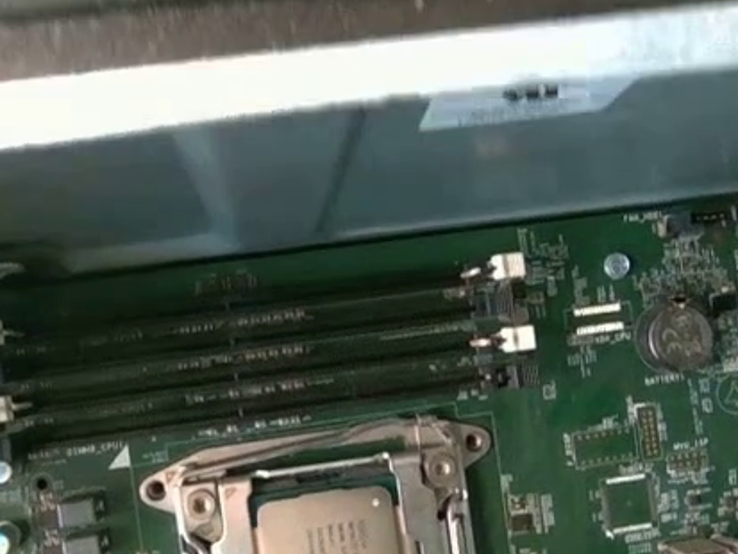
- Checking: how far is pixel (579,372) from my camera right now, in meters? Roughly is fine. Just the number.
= 0.22
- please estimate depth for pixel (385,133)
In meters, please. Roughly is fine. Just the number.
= 0.11
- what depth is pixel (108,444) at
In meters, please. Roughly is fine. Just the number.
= 0.20
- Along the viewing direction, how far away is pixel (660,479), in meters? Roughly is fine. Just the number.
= 0.22
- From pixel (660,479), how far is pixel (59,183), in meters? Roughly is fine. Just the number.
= 0.19
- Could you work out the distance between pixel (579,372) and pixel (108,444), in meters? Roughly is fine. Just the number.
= 0.14
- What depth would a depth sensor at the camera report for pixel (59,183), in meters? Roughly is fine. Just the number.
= 0.12
